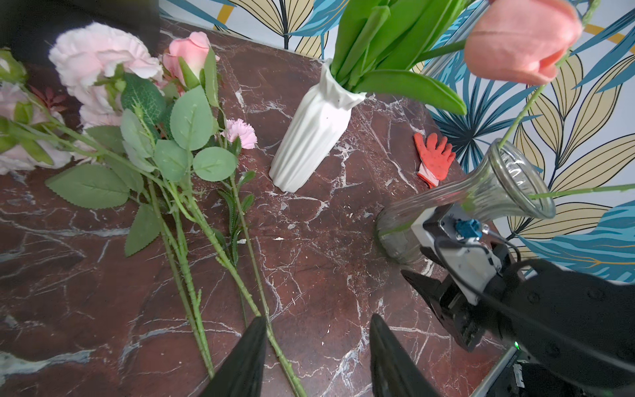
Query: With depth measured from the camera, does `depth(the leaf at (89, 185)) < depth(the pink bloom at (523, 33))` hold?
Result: no
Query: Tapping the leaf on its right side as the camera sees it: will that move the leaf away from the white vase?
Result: yes
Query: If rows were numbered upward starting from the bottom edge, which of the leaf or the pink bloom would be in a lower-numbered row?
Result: the leaf
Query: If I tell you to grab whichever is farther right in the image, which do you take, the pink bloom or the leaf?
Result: the pink bloom
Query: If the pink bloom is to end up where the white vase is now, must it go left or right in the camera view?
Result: left
